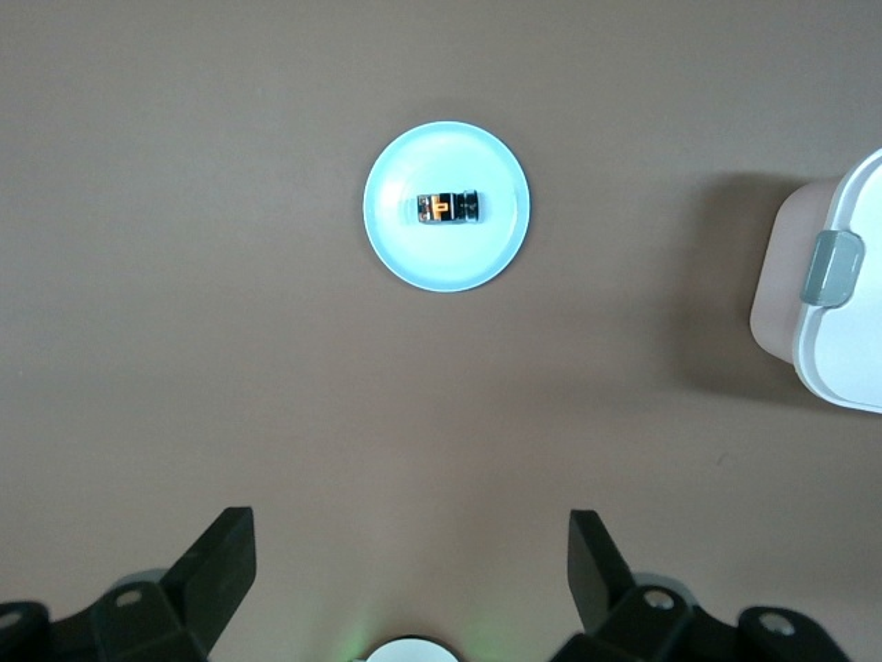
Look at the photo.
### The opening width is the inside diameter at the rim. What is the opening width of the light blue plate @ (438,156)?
170 mm

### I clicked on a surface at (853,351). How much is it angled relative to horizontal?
2°

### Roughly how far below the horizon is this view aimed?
80°

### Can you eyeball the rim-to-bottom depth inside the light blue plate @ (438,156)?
11 mm

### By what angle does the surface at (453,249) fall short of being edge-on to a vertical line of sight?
89°

